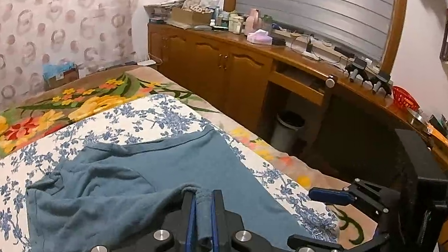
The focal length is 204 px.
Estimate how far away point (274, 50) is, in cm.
119.5
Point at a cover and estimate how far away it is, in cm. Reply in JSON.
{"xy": [301, 217], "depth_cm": 24.4}
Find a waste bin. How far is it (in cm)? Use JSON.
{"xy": [287, 129], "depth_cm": 147.5}
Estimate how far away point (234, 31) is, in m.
1.53
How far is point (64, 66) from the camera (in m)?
1.42
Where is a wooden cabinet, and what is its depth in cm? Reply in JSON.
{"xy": [226, 66], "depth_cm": 142.3}
